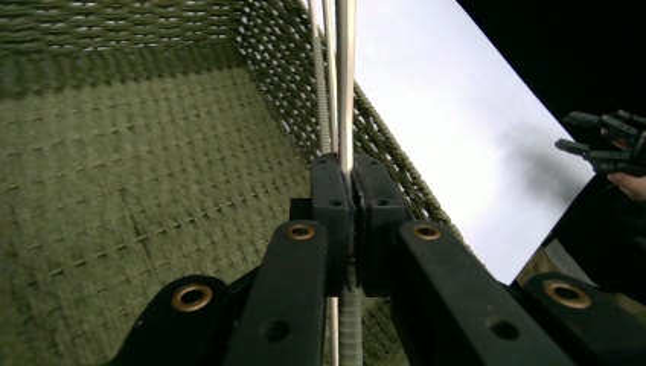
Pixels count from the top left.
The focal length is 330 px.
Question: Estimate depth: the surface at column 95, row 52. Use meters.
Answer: 0.305 m.

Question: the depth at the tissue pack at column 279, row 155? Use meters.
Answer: Can't see any tissue pack.

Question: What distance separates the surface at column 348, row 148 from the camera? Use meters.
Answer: 0.112 m.

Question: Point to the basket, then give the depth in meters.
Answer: column 137, row 153, 0.282 m

